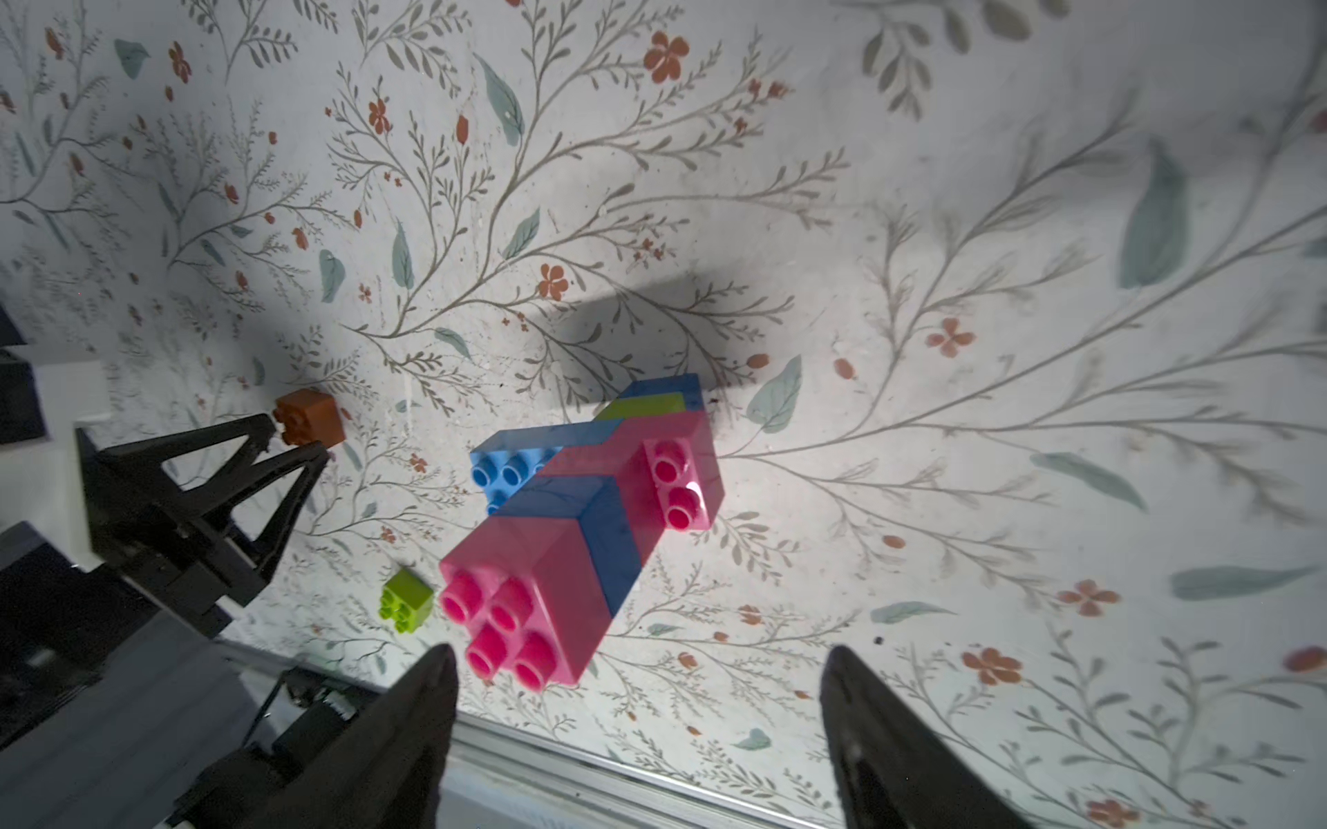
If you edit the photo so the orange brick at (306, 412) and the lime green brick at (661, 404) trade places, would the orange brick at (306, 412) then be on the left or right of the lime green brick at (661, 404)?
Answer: Right
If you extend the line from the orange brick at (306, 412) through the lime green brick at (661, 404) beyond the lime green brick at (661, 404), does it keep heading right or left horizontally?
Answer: Right
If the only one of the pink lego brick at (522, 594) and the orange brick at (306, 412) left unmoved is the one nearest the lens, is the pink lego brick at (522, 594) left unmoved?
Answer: Yes
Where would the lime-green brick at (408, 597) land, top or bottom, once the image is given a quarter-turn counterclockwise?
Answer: Bottom
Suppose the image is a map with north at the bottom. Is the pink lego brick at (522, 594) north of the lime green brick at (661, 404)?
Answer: Yes
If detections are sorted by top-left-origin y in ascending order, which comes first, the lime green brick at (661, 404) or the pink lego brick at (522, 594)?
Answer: The lime green brick
